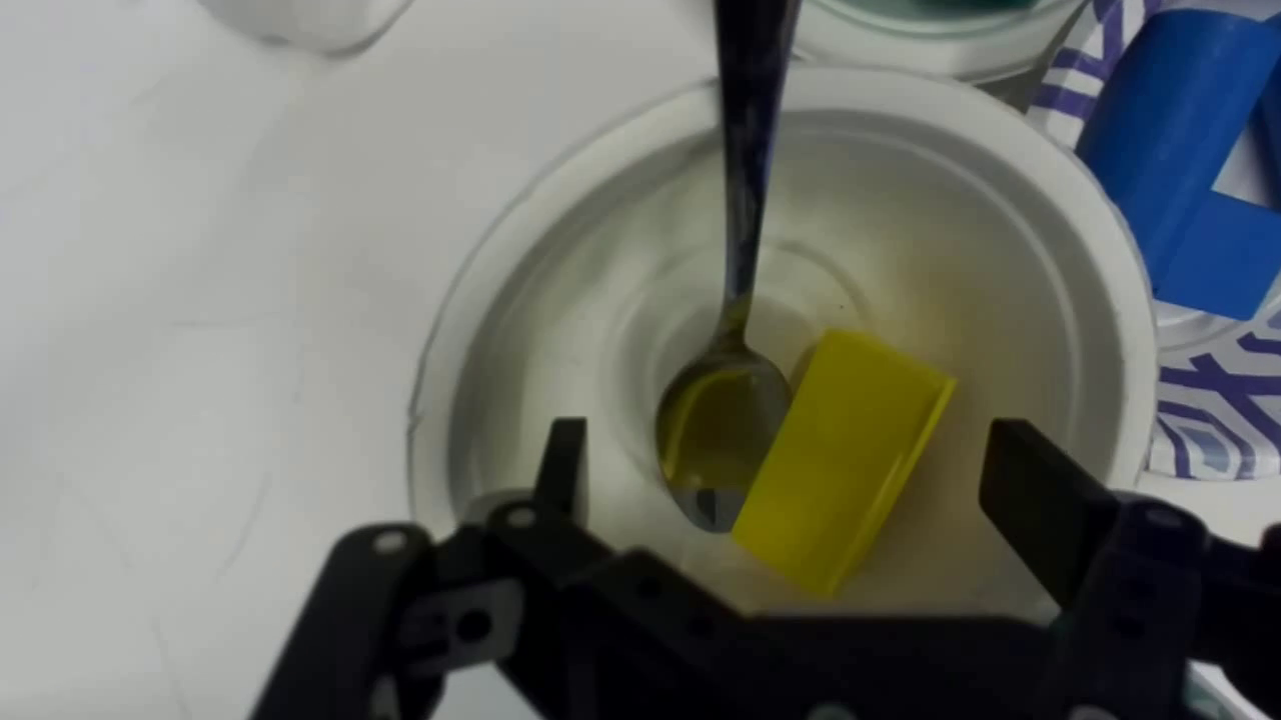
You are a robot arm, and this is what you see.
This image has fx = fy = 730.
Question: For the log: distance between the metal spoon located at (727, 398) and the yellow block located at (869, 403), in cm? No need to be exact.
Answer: 3 centimetres

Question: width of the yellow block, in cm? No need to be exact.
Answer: 3 centimetres

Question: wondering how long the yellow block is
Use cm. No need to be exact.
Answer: 6 centimetres

